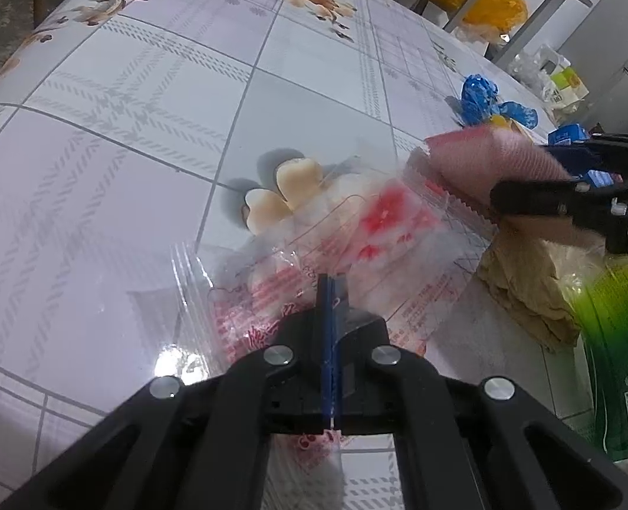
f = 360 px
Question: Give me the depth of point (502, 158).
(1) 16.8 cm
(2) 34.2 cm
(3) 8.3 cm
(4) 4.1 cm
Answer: 1

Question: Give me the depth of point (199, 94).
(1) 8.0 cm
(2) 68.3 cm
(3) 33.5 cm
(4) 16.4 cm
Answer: 4

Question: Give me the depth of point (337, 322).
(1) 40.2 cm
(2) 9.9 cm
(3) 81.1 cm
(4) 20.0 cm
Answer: 2

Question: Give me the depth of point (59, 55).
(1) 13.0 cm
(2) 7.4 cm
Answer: 1

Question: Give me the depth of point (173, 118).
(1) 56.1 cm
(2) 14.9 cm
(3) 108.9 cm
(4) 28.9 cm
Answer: 2

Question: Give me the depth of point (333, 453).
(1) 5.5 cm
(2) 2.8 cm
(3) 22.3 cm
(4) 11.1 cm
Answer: 4

